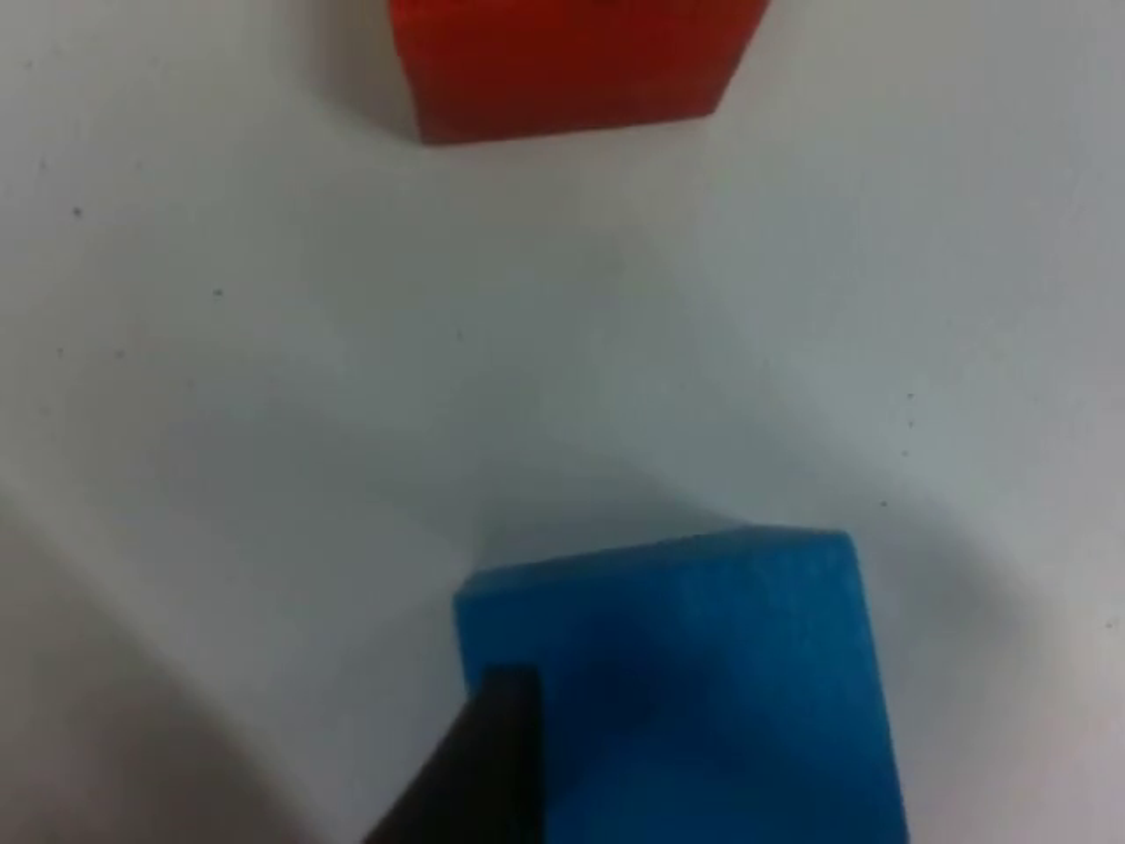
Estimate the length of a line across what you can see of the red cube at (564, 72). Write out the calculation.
Physical size ≈ 4.9 cm
Edges: (403, 72), (735, 72)
Apparent size = 735 − 403 = 332 px
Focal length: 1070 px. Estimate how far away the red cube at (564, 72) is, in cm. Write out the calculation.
Distance = focal length × physical size / apparent size = 1070 × 4.9 / 332 = 15.8 cm
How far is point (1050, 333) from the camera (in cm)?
17.6
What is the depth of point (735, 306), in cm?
17.4
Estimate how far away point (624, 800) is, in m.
0.119
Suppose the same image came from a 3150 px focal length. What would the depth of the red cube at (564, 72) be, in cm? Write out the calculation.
Distance = focal length × physical size / apparent size = 3150 × 4.9 / 332 = 46.5 cm
